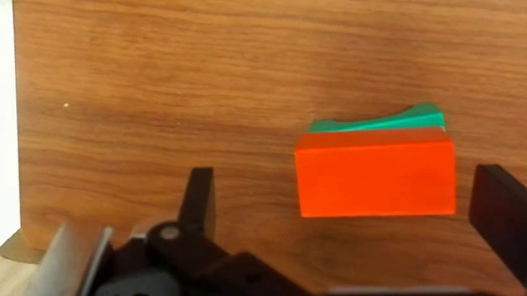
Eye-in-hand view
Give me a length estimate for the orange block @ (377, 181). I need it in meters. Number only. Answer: 0.062
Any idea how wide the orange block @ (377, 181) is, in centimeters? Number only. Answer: 3.6
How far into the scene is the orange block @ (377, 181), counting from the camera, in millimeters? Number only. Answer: 192
